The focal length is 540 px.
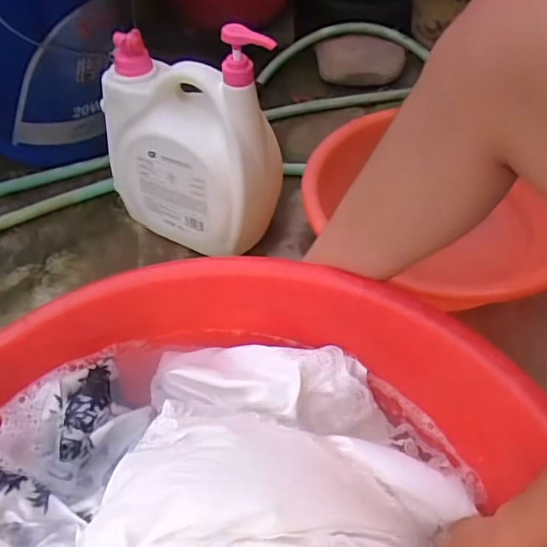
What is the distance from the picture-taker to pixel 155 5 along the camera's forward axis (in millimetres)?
1115

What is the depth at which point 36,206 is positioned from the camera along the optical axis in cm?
85.7

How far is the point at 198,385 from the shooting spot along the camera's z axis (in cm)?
52.6

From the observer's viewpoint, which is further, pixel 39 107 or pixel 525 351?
pixel 39 107

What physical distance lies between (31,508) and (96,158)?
2.105ft

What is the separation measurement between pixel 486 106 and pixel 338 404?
1.029 ft

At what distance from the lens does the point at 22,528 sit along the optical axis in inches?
16.93

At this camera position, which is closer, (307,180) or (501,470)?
(501,470)

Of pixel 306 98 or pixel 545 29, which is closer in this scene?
pixel 545 29

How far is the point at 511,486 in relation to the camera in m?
0.455

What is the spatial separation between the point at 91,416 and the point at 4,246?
0.442 meters

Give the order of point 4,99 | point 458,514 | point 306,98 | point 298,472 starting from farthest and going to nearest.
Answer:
point 306,98 → point 4,99 → point 458,514 → point 298,472

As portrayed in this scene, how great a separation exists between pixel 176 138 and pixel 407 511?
0.496m

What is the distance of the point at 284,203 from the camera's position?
87.6 cm

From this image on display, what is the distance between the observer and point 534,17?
287mm

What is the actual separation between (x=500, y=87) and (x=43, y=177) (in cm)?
78.4

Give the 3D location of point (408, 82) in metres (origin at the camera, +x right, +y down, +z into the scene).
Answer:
(0.270, -0.380, 1.072)

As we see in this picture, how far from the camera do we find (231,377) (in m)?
0.532

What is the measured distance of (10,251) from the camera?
806mm

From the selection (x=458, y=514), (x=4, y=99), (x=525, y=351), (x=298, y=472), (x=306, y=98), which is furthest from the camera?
(x=306, y=98)

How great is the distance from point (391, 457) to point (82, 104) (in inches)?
28.21

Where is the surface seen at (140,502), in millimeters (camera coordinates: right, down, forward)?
(-103, 177, 416)

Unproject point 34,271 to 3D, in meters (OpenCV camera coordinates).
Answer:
(-0.346, -0.003, 0.777)
